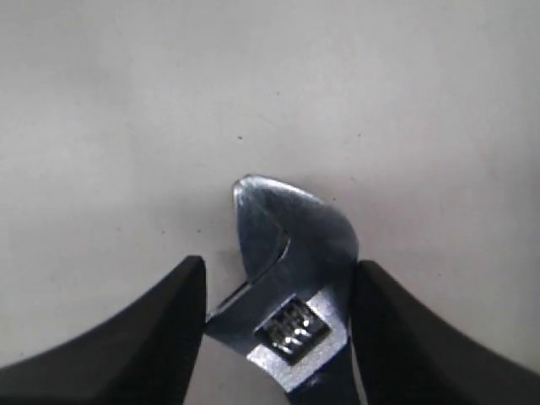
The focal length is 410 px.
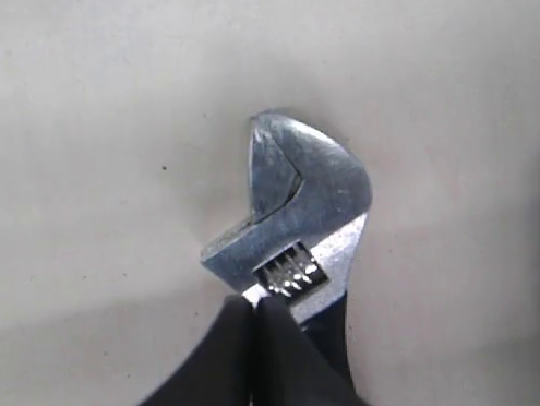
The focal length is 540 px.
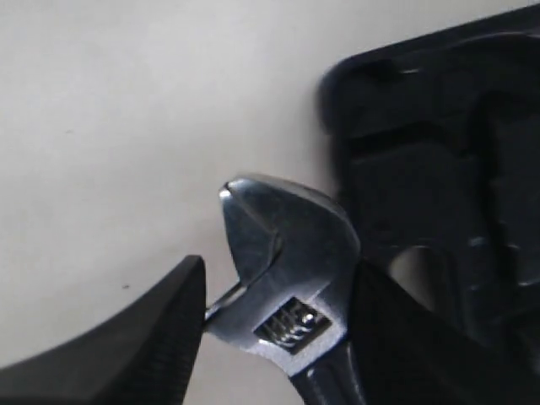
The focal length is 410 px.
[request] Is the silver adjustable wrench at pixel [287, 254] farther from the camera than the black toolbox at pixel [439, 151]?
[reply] No
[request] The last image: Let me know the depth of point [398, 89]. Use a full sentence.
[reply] The distance between the camera and point [398, 89] comes out to 17.8 cm.
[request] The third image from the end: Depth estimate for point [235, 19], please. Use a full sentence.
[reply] Point [235, 19] appears at a camera distance of 13.9 cm.
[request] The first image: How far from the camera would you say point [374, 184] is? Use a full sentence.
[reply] Along the camera's viewing axis, point [374, 184] is 14.2 cm out.
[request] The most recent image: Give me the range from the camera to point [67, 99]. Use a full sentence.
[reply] As far as I can tell, point [67, 99] is 17.9 cm from the camera.
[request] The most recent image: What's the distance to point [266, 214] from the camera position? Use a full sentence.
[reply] From where the picture was taken, point [266, 214] is about 11.4 cm away.
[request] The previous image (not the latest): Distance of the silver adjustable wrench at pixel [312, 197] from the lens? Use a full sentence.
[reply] The distance between the camera and the silver adjustable wrench at pixel [312, 197] comes out to 14.0 cm.
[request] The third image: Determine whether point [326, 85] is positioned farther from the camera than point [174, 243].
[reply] No
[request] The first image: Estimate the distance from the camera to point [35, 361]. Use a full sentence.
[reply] The camera sees point [35, 361] at a depth of 6.3 cm.
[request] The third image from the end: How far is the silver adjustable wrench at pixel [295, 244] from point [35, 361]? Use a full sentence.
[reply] The actual distance between the silver adjustable wrench at pixel [295, 244] and point [35, 361] is close to 7.2 cm.
